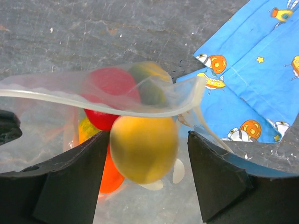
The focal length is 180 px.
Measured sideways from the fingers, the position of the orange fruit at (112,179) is 1.8 inches to the left.
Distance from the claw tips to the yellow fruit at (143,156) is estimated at 0.8 inches.
